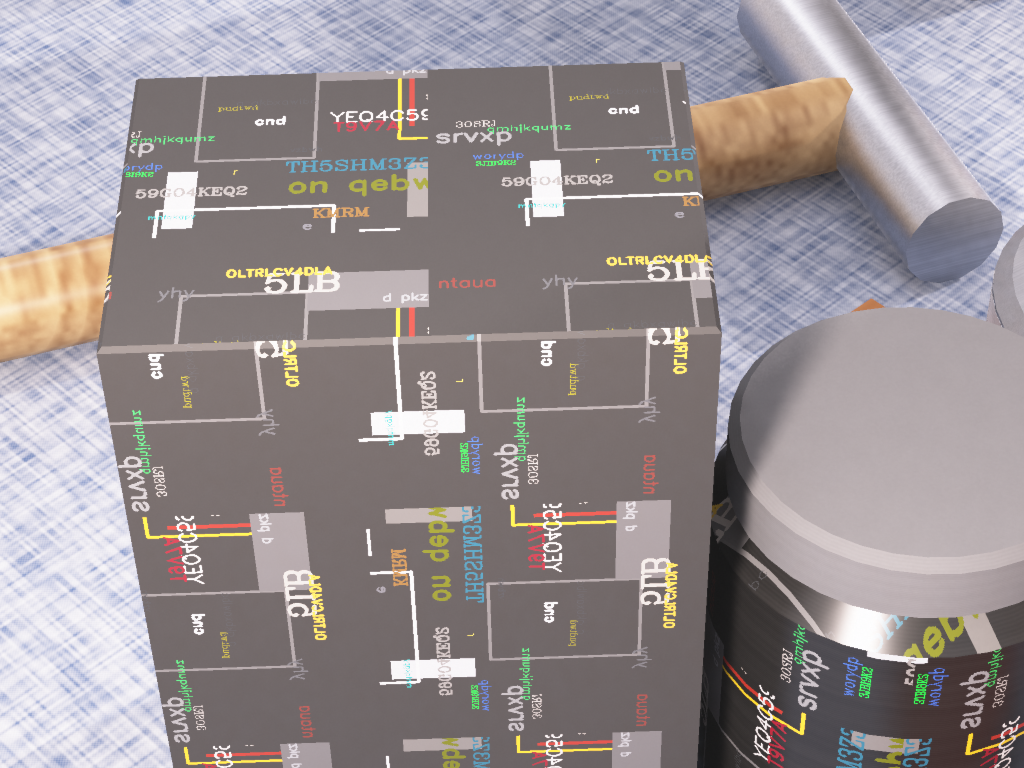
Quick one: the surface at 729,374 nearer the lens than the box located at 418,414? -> no
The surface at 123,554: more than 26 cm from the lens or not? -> yes
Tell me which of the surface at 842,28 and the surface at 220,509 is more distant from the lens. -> surface at 842,28
